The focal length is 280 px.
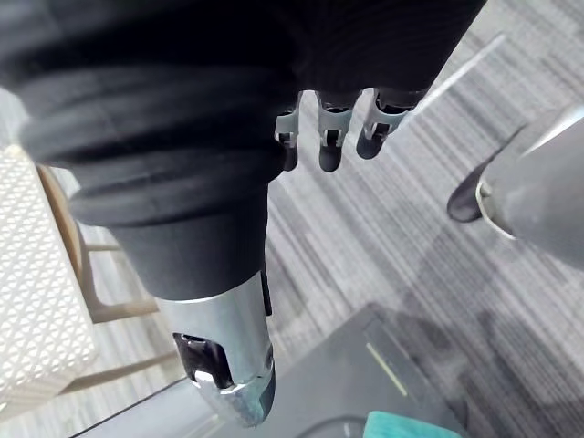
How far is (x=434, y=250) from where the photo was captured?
1.791 ft

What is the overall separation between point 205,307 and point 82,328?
0.40 m

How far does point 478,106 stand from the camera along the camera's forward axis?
512 millimetres

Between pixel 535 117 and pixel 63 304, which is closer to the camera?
pixel 63 304

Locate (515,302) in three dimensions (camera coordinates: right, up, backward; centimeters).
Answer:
(40.7, -13.0, -48.5)

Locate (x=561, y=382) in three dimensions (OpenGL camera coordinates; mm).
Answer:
(467, -260, -452)

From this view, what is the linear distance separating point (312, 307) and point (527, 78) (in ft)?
2.00

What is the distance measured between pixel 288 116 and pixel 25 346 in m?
0.39

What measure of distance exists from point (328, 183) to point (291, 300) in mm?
303

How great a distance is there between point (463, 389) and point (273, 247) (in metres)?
0.49

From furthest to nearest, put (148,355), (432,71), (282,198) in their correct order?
1. (148,355)
2. (282,198)
3. (432,71)

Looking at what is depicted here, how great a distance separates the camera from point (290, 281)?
2.291 ft

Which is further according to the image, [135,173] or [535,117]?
[535,117]

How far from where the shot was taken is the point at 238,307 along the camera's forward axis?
0.07 m

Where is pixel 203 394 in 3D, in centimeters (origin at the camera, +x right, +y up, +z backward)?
(-2.1, -4.4, -7.3)

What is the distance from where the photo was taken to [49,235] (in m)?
0.40

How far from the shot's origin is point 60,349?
0.33 metres

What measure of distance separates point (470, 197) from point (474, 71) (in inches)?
9.35

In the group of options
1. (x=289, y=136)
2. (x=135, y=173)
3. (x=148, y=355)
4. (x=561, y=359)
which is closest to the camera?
(x=135, y=173)

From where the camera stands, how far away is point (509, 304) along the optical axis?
489mm

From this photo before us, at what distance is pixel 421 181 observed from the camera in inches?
21.99

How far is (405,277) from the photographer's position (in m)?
0.57

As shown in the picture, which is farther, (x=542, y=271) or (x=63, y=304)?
(x=542, y=271)
